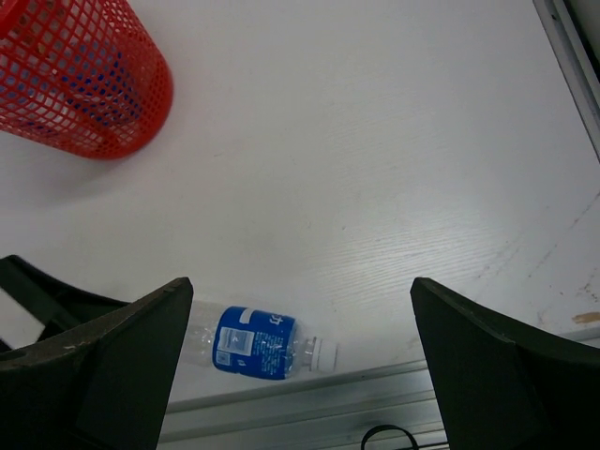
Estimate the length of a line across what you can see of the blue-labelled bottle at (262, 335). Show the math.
Real span ~ 5.9 cm
Endpoints: (254, 377), (268, 312)
Span in pixels = sqrt((268 - 254)**2 + (377 - 312)**2) = 66 px
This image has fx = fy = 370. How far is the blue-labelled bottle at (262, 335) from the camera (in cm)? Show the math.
Distance from the camera = focal length * real span / span in pixels = 370 * 5.9 / 66 = 33.1 cm
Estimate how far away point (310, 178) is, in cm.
41.8
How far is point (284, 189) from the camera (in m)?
0.422
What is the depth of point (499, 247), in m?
0.366
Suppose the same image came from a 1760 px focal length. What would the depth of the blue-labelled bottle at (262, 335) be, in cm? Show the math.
Distance from the camera = focal length * real span / span in pixels = 1760 * 5.9 / 66 = 157.3 cm
